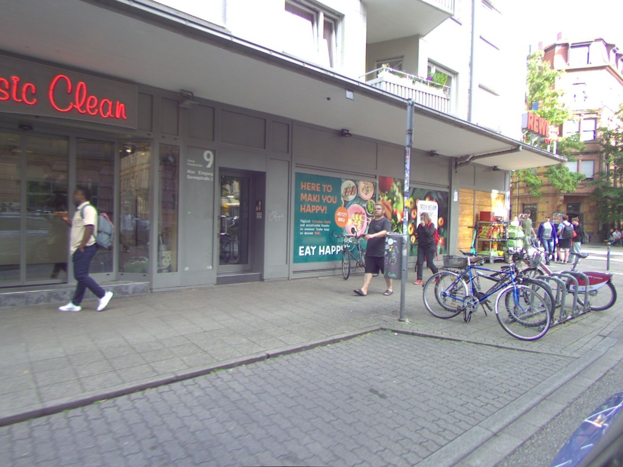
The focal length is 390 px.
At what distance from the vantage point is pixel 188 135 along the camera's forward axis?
22.2ft

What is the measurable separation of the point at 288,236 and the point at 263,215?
750 mm

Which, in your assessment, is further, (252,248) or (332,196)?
(332,196)

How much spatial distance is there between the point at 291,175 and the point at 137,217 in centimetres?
325

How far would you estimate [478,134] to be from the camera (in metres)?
10.3

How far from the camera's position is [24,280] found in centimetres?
598

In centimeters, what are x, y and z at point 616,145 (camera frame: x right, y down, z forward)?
(2687, -748, 3585)

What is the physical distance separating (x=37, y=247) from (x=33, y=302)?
289cm

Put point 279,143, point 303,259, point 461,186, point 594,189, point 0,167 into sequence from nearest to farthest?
1. point 279,143
2. point 303,259
3. point 0,167
4. point 461,186
5. point 594,189

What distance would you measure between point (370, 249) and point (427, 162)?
5500 millimetres

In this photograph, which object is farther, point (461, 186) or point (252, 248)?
point (461, 186)

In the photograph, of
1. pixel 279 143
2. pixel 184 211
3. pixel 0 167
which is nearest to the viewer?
pixel 184 211

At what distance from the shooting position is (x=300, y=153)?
849cm

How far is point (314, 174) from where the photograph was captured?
879 centimetres

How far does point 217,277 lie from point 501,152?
9495mm

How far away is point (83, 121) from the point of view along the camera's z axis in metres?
5.65

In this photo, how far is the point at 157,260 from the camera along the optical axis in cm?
683

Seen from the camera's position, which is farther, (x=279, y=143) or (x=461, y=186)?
(x=461, y=186)

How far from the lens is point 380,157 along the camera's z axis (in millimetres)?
10298

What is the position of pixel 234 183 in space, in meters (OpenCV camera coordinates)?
(-1.88, -1.18, 9.30)

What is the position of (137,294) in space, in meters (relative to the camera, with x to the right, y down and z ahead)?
(-2.88, 0.97, 6.25)

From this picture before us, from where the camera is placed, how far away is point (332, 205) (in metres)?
9.22

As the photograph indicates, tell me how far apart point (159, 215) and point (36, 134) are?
87.9 inches
